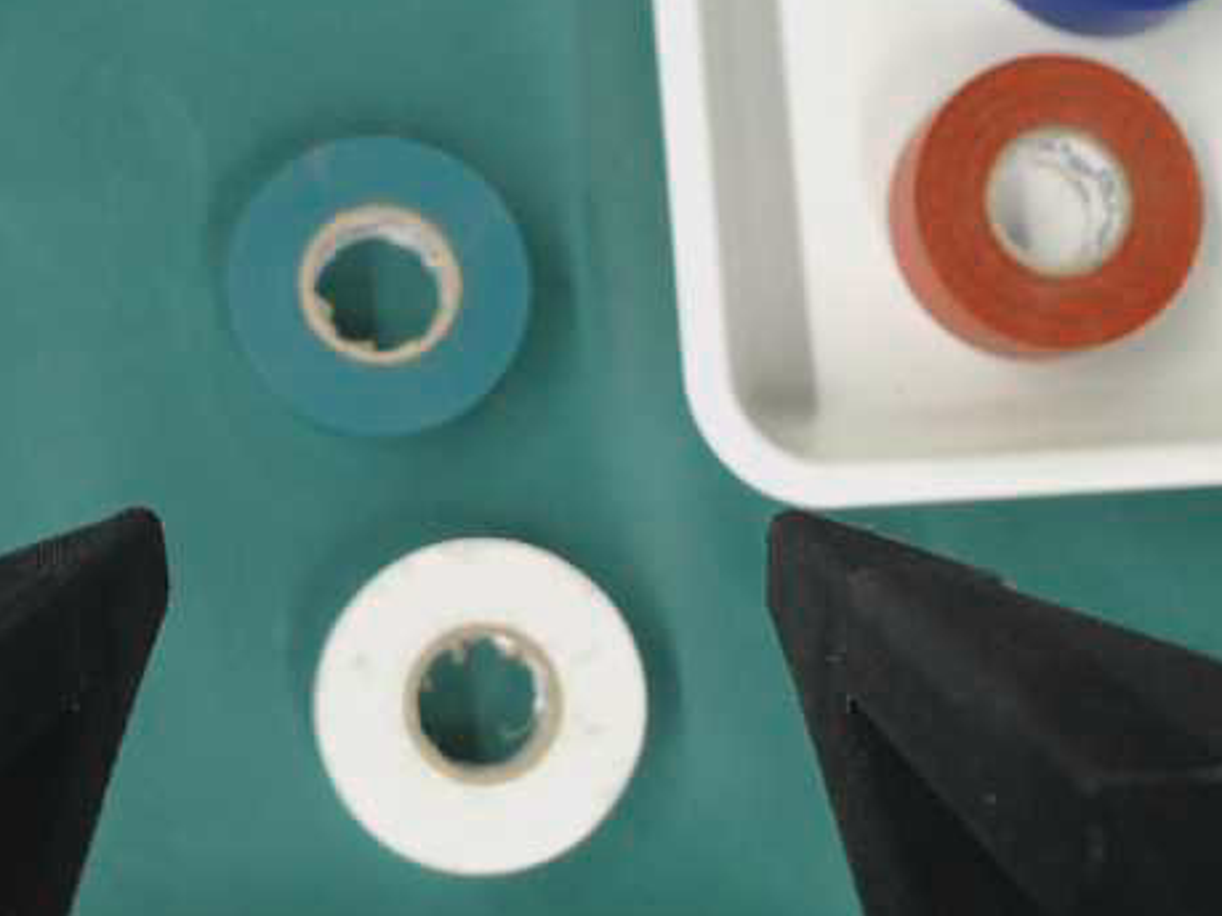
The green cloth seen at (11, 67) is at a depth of 40.7 cm.
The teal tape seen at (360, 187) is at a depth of 40.0 cm.
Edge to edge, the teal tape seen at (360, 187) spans 6.9 cm.
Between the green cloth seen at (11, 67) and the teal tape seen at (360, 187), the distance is 8.8 cm.
